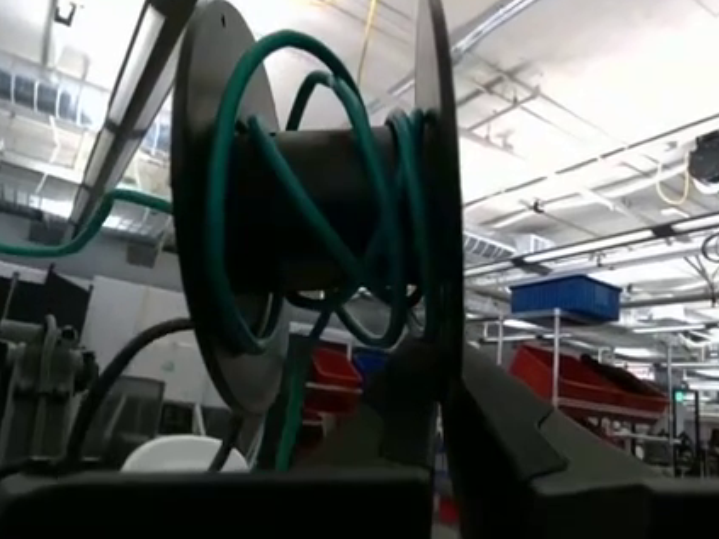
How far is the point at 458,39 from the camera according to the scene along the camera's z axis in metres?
3.087

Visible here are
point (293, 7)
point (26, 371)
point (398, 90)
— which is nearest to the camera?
point (26, 371)

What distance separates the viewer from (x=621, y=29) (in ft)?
9.298

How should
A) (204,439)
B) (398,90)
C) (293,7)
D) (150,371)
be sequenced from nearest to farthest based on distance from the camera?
(204,439)
(293,7)
(398,90)
(150,371)

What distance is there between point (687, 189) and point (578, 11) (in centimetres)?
197.6

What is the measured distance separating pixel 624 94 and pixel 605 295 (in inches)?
50.15

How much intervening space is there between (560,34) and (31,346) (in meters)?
3.168

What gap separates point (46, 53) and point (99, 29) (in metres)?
0.554

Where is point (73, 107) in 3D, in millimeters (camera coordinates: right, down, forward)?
(-1871, -1062, 3668)

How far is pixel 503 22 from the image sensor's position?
2.933 m

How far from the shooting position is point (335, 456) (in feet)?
0.197

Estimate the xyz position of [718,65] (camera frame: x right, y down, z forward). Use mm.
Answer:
(2008, -1142, 2937)

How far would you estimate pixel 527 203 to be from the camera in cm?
467.1

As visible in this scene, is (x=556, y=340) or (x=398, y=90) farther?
(x=398, y=90)

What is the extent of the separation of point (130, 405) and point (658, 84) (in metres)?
3.980

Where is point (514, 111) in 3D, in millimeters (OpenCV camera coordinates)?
(1048, -1069, 3648)

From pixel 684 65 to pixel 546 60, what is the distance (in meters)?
0.765

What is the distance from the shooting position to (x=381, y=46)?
3.196 metres

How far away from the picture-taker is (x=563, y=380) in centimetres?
297.4

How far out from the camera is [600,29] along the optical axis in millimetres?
2859

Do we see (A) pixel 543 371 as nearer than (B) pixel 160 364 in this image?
Yes

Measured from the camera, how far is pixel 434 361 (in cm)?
9.0

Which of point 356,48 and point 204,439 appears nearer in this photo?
point 204,439
